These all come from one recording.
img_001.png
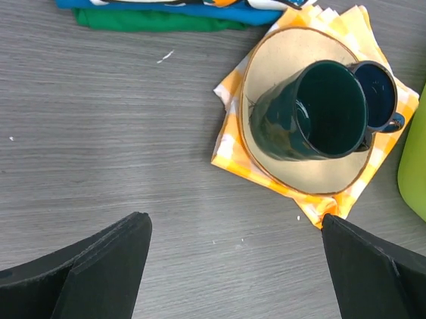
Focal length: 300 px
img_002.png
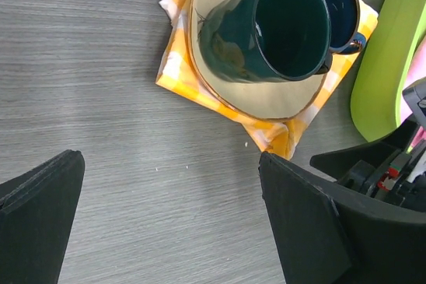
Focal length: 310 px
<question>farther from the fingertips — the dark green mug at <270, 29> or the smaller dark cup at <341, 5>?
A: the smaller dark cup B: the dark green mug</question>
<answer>A</answer>
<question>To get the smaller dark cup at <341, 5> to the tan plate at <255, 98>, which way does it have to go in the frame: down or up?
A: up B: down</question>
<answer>B</answer>
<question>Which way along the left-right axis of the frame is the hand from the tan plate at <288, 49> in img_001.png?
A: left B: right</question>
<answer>A</answer>
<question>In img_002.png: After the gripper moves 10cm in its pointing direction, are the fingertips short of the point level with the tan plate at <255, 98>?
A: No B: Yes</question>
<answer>B</answer>
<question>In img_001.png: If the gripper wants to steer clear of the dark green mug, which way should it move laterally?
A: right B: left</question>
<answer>B</answer>
